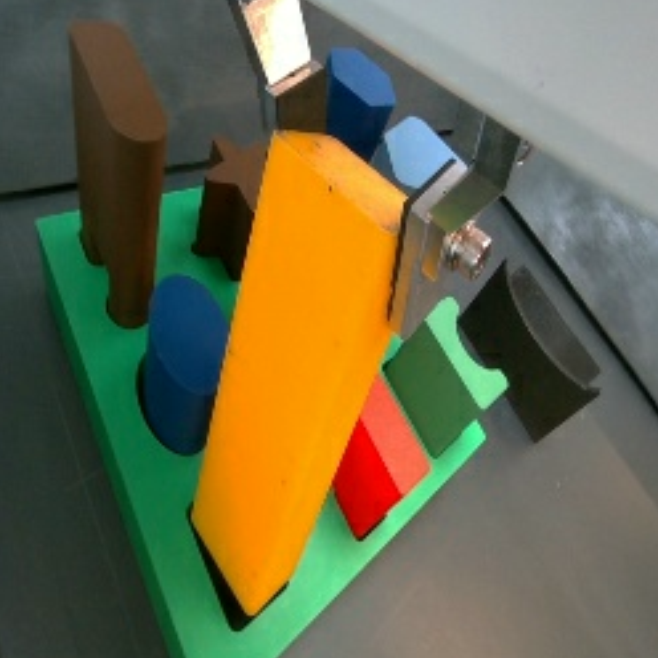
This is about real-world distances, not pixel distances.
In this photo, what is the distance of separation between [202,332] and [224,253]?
0.096m

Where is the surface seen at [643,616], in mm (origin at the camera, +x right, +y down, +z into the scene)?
(275, 189, 363)

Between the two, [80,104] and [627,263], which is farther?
[627,263]

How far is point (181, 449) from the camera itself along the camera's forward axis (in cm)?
22.0

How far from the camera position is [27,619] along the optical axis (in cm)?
20.3

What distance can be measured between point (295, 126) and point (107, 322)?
163mm

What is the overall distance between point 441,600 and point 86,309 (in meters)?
0.277

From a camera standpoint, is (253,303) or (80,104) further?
(80,104)

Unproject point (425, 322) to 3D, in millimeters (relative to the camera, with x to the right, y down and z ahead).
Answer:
(64, -3, 277)

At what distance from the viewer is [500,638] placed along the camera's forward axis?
300mm

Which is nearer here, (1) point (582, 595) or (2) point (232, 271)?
(2) point (232, 271)

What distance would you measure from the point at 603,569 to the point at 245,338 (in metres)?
0.386

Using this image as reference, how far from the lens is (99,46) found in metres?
0.184

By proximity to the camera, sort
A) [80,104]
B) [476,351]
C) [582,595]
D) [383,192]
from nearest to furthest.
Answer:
[383,192]
[80,104]
[582,595]
[476,351]

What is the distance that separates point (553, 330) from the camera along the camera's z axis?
1.523 ft

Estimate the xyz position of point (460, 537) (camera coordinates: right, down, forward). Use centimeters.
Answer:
(10.3, 12.3, 32.6)

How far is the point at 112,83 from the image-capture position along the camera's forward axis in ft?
0.580

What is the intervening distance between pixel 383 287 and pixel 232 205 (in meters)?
0.171

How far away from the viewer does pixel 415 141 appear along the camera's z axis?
26.4 cm

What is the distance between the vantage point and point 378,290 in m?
0.121

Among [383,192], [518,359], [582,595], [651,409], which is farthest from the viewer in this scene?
[651,409]

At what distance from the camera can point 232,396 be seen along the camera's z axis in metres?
0.163

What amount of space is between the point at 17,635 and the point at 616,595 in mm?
441
